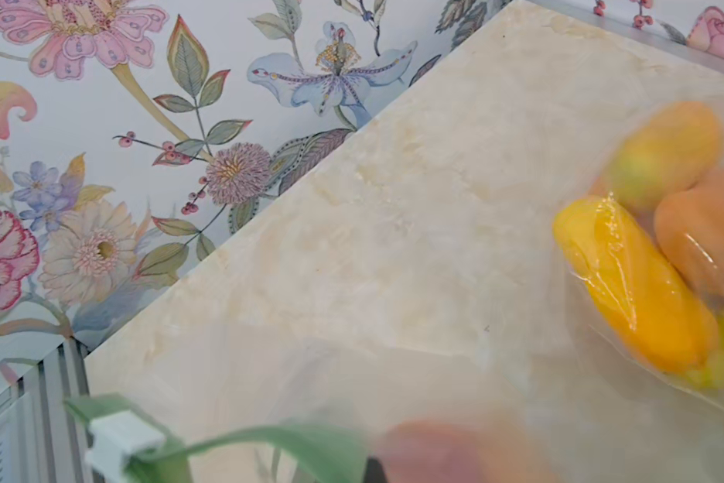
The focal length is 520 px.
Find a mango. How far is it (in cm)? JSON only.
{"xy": [658, 317], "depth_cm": 28.8}
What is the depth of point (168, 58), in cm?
55.9
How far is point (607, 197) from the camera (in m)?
0.34
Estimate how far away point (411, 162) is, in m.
0.60
